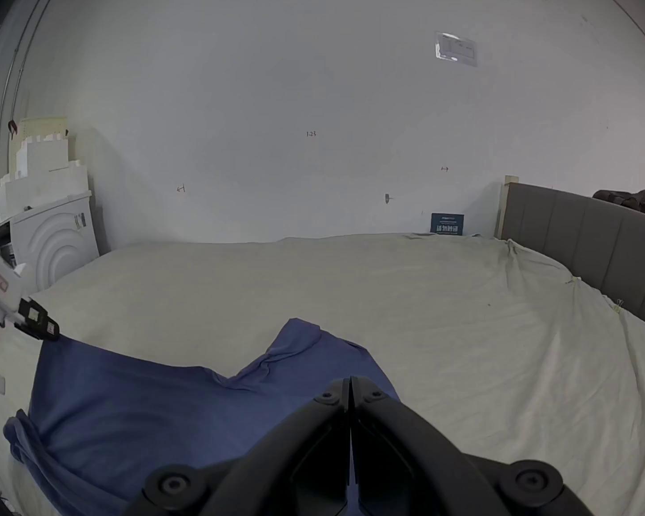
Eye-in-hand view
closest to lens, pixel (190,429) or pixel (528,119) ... pixel (190,429)
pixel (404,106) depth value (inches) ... 37.0
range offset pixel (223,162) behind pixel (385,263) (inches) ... 11.3
